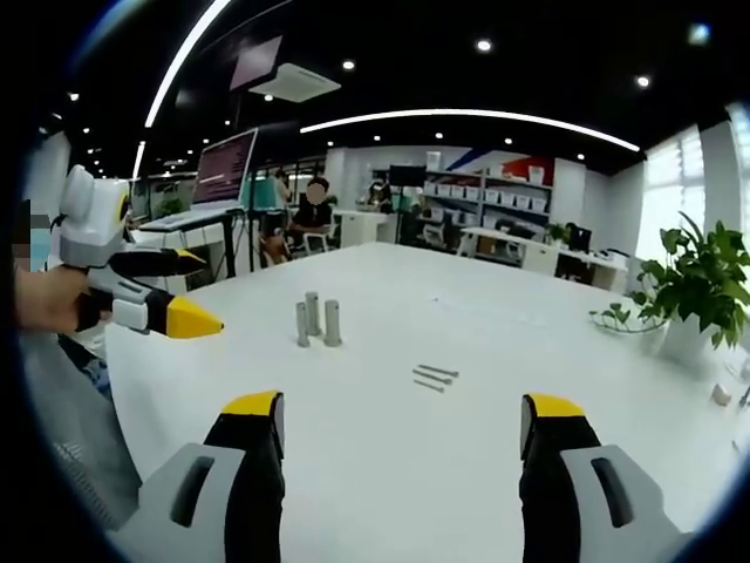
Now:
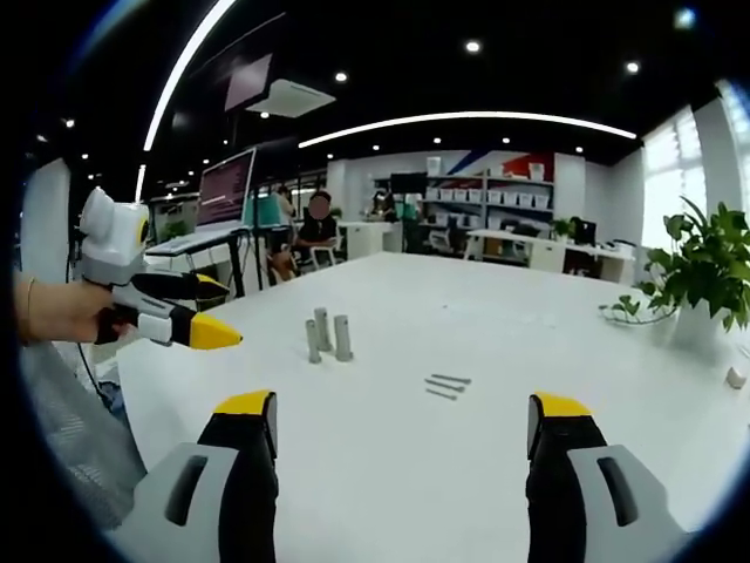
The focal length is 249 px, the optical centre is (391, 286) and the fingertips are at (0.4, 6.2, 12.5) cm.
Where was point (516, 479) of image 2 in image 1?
[508, 475]
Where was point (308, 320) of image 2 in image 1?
[299, 303]
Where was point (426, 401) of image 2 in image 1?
[416, 391]
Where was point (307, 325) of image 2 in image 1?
[298, 308]
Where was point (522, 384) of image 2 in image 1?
[512, 382]
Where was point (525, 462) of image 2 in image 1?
[518, 463]
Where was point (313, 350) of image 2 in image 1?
[302, 334]
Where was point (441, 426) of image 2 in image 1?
[428, 417]
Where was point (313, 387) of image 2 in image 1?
[302, 371]
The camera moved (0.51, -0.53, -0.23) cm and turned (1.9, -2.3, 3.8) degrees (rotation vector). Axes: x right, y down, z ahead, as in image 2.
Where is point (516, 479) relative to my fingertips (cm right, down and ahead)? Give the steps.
Match in image 1: (508, 475)
Lens distortion: too large to triangulate
Estimated depth ≈ 14.6 cm
Right of the camera ≈ 10.9 cm
Down from the camera ≈ 16.8 cm
Offset = (right, down, depth) - fingertips = (10.9, 16.8, 14.6) - (0.4, 6.2, 12.5) = (10.5, 10.6, 2.1) cm
Would the fingertips close on that exact spot? no
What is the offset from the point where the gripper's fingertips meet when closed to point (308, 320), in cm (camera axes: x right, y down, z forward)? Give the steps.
Match in image 1: (299, 303)
Lens distortion: small
Corrected for the turn = (299, 303) rotated by (-1.9, 2.3, -3.8) degrees = (311, 317)
Parallax in x = 311 - 308 = 3 px, too small to triangulate
Estimated depth ≈ 32.3 cm
Right of the camera ≈ -11.2 cm
Down from the camera ≈ 4.7 cm
Offset = (right, down, depth) - fingertips = (-11.2, 4.7, 32.3) - (0.4, 6.2, 12.5) = (-11.6, -1.5, 19.8) cm
Would the fingertips close on that exact spot? no
